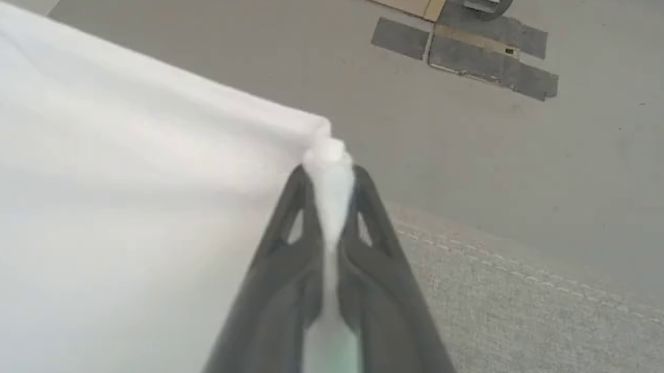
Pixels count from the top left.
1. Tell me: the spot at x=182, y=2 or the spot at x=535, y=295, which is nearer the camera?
The spot at x=535, y=295
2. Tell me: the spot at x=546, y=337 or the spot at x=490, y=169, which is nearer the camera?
The spot at x=546, y=337
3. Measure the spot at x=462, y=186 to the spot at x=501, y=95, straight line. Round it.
6 inches
